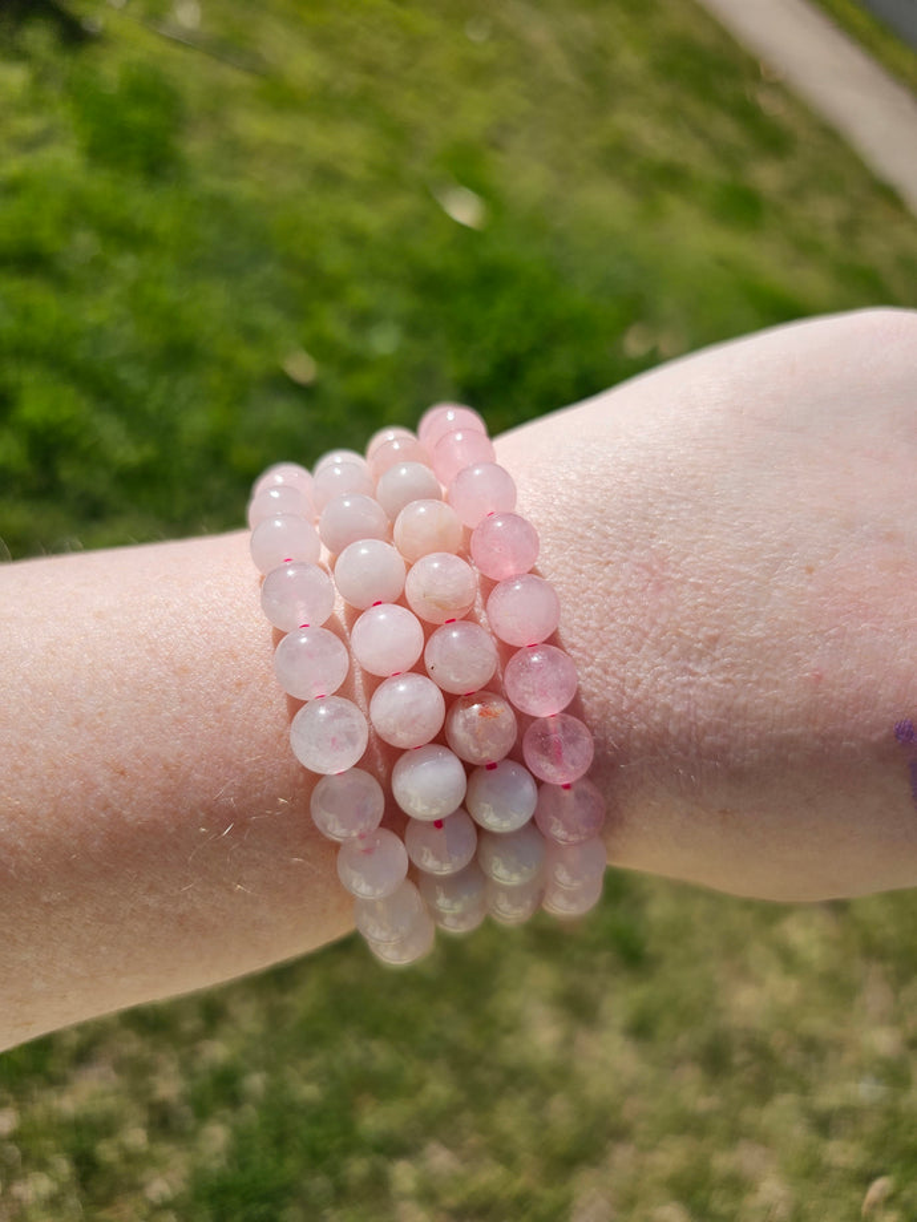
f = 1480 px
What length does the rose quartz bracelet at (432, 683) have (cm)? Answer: The length of the rose quartz bracelet at (432, 683) is about 6.4 cm.
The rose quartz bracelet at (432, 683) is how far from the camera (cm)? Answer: Looking through the camera, the rose quartz bracelet at (432, 683) is about 18.9 cm away.
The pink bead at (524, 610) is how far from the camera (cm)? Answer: The distance from the camera to the pink bead at (524, 610) is 19.1 cm.
